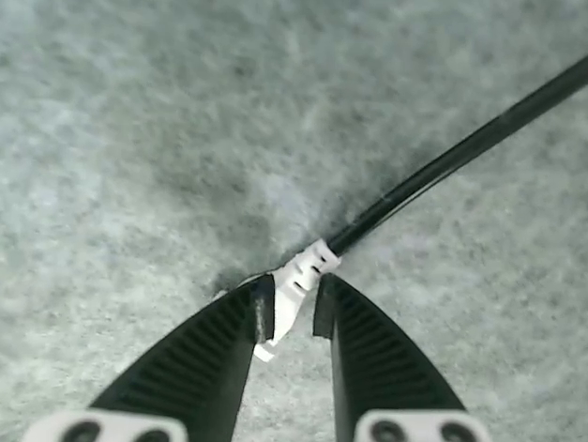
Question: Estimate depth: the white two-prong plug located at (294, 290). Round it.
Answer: 5 inches

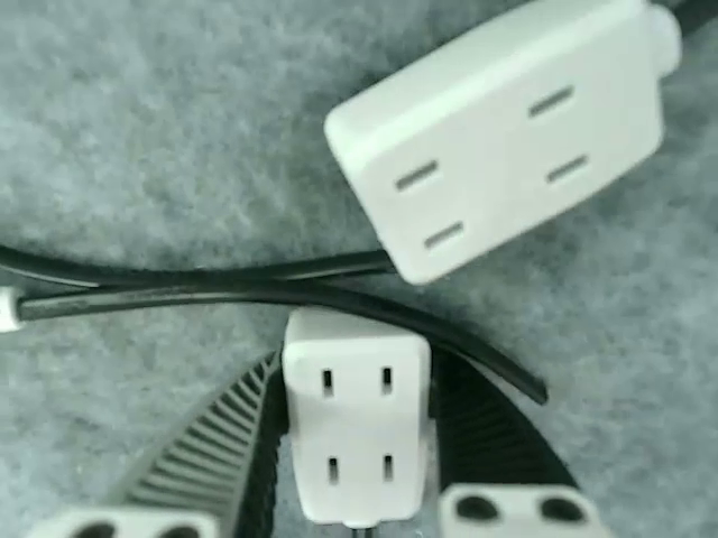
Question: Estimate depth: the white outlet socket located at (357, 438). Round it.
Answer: 4 inches

